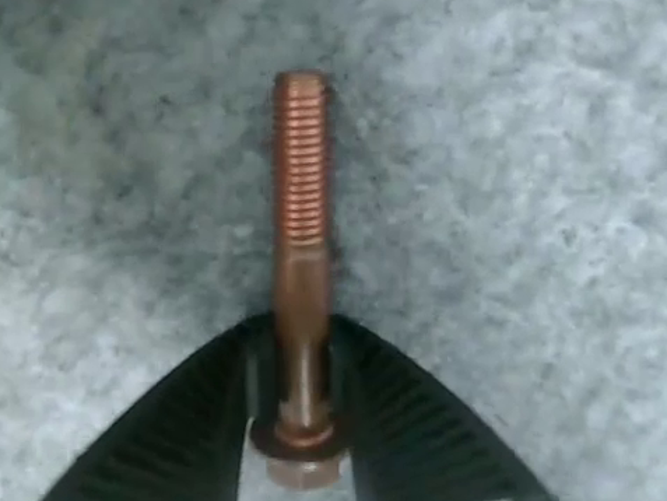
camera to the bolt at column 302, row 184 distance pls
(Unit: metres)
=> around 0.100 m
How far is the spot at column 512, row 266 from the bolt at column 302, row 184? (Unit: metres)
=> around 0.045 m
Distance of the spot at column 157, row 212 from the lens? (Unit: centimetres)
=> around 11.5 cm
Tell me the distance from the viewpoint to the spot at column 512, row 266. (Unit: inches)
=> around 4.7 in
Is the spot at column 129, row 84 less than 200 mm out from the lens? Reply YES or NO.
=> YES
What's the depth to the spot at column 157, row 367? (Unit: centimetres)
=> around 12.8 cm
